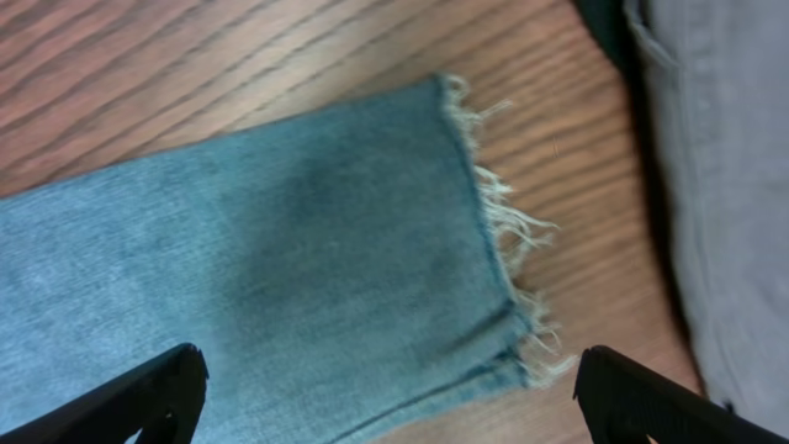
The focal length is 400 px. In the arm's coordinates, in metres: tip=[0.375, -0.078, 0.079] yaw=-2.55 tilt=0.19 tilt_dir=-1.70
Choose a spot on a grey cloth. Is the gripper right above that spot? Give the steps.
Grey cloth: at (713, 43)
Spot straight below the gripper: (367, 251)
Error right in the image ≈ 0.117 m
Error up in the image ≈ 0.081 m
Image right, in the arm's axes = (cos(yaw), sin(yaw)) = (cos(-2.55), sin(-2.55)) = (-0.830, -0.558)
Image up, in the arm's axes = (-sin(yaw), cos(yaw)) = (0.558, -0.830)
Move = error right × image right + error up × image up = 0.117 × (-0.830, -0.558) + 0.081 × (0.558, -0.830) = (-0.052, -0.133) m
New position = tip + move = (0.375, -0.078) + (-0.052, -0.133) = (0.323, -0.211) m
Length of the move = √((-0.052)² + (-0.133)²) = 0.143 m
Lined up (within 0.02 m)? 0.143 ≥ 0.02, so no
